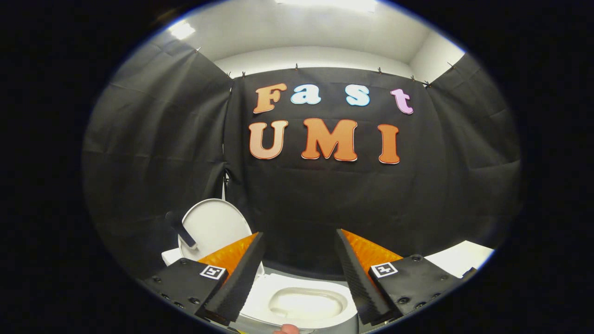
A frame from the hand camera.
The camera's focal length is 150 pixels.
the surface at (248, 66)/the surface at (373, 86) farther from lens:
surface at (248, 66)
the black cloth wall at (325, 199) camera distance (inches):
43.5
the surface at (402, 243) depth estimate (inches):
36.2
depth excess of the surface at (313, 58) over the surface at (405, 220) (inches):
10.1
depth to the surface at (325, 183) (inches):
43.2
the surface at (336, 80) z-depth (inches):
43.2
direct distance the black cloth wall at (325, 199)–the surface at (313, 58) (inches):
65.5
